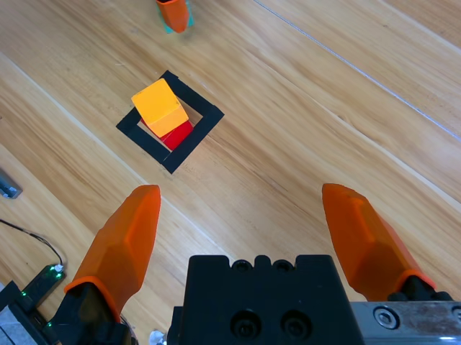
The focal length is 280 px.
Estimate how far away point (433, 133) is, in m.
0.340
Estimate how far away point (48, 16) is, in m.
0.406
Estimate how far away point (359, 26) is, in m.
0.369
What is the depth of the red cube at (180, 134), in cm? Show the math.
Real size ≈ 4.0 cm
Endpoints: (165, 144), (192, 127)
Apparent size = √((192 - 165)² + (144 - 127)²) = 32 px
Depth = focal length × real size / apparent size = 280 × 4.0 / 32 = 35.0 cm
